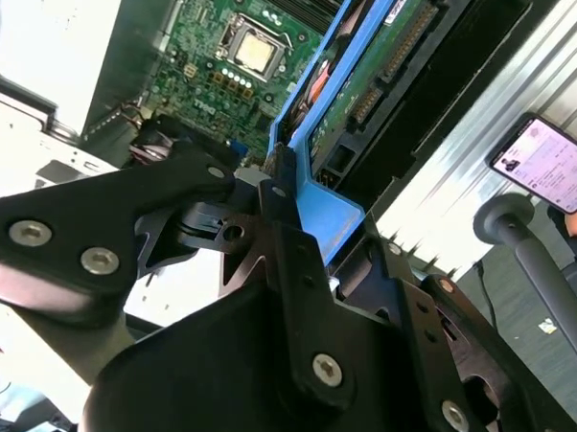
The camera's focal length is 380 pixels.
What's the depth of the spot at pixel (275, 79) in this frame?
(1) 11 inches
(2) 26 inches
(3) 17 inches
(3)

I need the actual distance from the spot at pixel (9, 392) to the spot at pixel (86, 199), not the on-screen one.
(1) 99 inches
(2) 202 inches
(1)

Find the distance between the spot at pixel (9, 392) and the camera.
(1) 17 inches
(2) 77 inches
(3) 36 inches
(2)

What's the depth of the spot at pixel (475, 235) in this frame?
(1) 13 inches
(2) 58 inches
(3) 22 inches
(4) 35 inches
(3)

